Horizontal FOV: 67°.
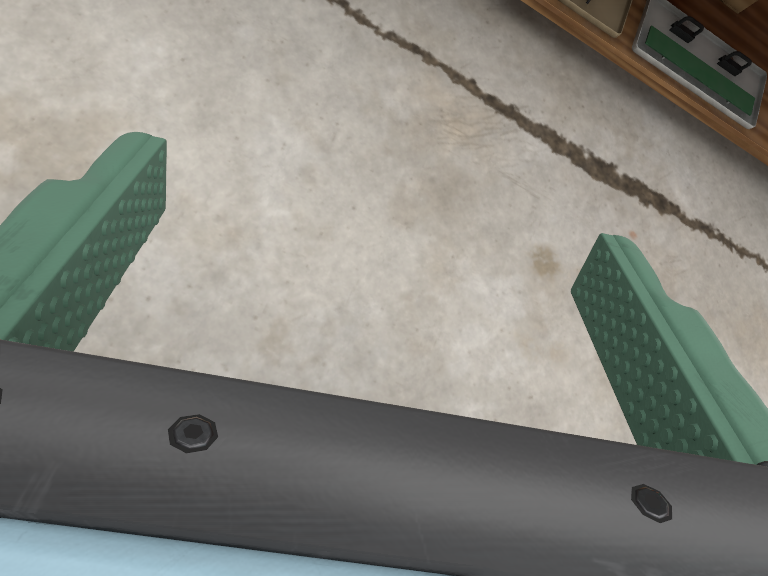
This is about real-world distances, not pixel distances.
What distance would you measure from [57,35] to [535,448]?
61.47 inches

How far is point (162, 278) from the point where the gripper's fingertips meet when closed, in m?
1.245

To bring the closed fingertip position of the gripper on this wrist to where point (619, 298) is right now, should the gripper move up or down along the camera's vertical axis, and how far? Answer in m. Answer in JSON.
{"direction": "down", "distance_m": 0.020}

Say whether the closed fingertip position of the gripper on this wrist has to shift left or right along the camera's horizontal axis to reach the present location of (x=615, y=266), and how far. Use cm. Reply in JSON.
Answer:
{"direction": "right", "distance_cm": 5.6}

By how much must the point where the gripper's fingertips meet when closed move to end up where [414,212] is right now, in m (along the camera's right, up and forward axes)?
(0.080, 0.180, 1.375)

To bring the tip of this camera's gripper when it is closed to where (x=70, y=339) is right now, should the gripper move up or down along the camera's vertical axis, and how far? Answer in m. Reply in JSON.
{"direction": "down", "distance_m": 0.027}

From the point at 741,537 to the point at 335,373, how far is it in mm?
1344

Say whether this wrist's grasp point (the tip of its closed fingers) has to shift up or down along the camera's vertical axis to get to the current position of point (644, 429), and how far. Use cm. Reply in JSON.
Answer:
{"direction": "down", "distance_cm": 4.6}

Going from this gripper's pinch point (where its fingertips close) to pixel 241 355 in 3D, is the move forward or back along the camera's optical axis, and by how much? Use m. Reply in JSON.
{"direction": "forward", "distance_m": 1.172}

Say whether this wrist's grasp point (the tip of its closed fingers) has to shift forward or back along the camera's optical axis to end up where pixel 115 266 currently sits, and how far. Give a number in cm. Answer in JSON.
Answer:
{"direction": "back", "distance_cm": 3.4}

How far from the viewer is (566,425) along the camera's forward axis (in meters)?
1.572

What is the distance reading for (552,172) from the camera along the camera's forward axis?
1.695 meters

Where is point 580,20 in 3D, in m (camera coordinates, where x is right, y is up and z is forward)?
(0.516, 0.702, 1.528)

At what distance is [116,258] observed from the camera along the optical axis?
118 millimetres

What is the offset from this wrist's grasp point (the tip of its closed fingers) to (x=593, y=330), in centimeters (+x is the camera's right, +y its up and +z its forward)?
(5.2, -2.8, -0.6)

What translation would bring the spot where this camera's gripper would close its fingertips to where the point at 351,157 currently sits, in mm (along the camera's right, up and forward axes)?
(-84, 317, 1341)

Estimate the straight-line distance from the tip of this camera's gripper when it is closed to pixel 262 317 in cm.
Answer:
123.7

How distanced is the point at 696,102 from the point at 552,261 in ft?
1.940

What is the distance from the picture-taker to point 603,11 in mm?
1554

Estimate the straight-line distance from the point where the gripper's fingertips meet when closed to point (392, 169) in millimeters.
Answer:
1405
